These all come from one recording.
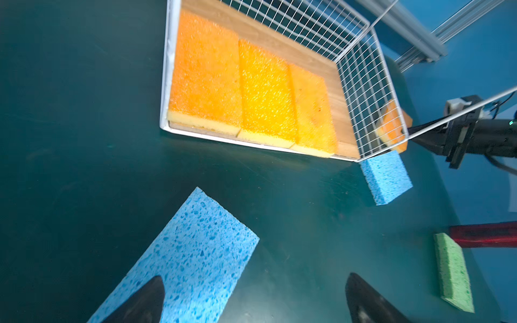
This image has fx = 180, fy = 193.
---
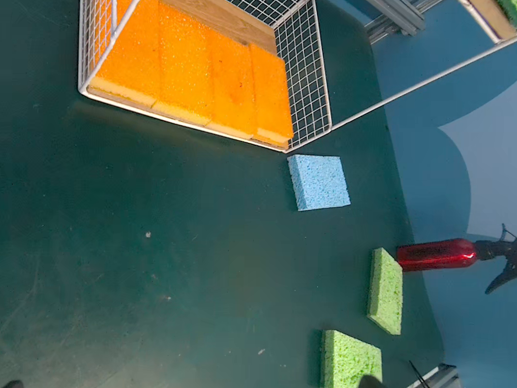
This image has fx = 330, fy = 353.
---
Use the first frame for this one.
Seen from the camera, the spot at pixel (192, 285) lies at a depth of 14.0 cm.
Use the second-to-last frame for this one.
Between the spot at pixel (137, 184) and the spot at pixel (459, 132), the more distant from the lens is the spot at pixel (459, 132).
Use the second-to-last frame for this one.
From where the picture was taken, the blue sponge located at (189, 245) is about 14.7 cm away.
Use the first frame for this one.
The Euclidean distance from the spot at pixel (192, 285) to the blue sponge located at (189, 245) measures 2.7 cm.
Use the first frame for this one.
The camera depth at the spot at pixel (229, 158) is 20.2 cm.
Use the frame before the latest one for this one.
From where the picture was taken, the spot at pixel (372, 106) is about 28.8 cm away.
